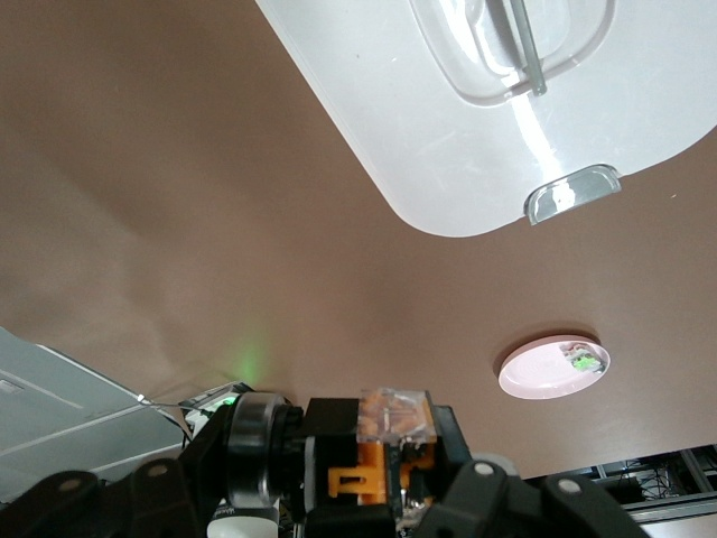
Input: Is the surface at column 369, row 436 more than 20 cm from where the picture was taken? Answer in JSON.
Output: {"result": false}
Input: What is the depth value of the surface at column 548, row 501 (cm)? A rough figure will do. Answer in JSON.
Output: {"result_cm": 10}
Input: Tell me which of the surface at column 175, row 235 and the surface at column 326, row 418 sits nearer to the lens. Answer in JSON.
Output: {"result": "surface at column 326, row 418"}
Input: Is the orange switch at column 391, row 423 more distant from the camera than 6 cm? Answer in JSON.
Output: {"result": true}
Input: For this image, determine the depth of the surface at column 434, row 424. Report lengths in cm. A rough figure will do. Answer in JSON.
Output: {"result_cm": 13}
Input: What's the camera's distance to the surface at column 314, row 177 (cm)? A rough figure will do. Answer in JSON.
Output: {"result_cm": 47}
